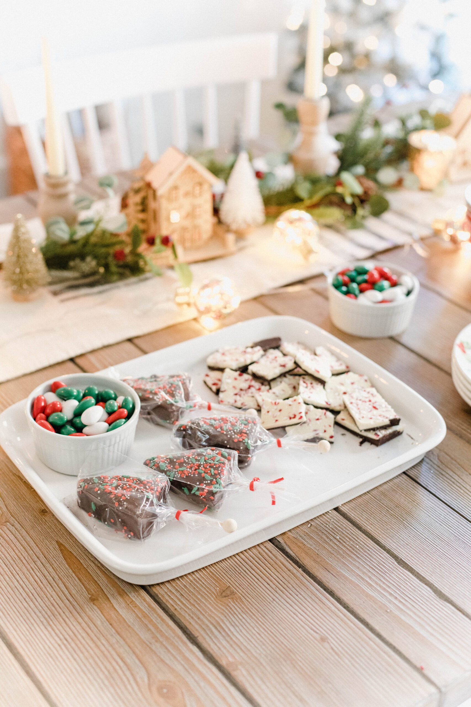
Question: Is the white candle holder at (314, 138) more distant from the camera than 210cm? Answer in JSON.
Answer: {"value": false}

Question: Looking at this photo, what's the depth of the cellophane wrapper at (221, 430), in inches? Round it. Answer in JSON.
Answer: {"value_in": 38}

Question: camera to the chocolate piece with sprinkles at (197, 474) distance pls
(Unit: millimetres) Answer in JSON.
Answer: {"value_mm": 903}

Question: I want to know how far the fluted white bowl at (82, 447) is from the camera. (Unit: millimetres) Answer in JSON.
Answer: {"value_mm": 919}

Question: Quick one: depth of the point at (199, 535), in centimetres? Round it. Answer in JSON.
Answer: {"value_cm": 89}

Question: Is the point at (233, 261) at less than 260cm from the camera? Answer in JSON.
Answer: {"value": true}

